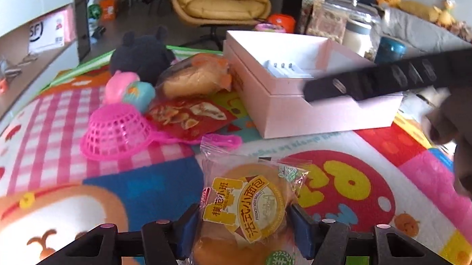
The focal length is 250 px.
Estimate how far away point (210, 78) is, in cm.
27.5
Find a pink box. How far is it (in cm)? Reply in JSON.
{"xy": [274, 102], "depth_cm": 23.7}
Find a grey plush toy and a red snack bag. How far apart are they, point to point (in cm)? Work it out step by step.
Grey plush toy: pixel (146, 56), depth ~ 28.7 cm
Red snack bag: pixel (185, 119), depth ~ 25.0 cm
Gap in the image plane ~ 10.8 cm
Depth gap = 28.7 - 25.0 = 3.7 cm
Straight-line distance = sqrt(gap in the image plane**2 + depth gap**2) = sqrt(10.8**2 + 3.7**2) = 11.4 cm
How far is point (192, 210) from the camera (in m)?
0.123
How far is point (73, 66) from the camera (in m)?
1.572
